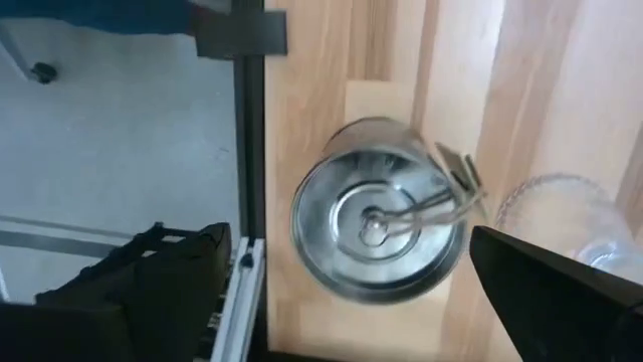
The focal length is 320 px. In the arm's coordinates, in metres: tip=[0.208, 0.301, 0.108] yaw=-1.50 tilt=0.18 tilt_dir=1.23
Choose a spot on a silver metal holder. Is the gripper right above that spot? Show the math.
Silver metal holder: at (377, 222)
Where the gripper would land: (358, 207)
Error right in the image ≈ 0.009 m
Error up in the image ≈ -0.006 m
Image right, in the arm's axes = (cos(yaw), sin(yaw)) = (cos(-1.50), sin(-1.50)) = (0.071, -0.997)
Image up, in the arm's axes = (-sin(yaw), cos(yaw)) = (0.997, 0.071)
Move = error right × image right + error up × image up = 0.009 × (0.071, -0.997) + (-0.006) × (0.997, 0.071) = (-0.005, -0.009) m
Target = tip + move = (0.208, 0.301) + (-0.005, -0.009) = (0.203, 0.292) m
Length of the move = √((-0.005)² + (-0.009)²) = 0.010 m
Lined up (within 0.02 m)? 0.010 < 0.02, so yes
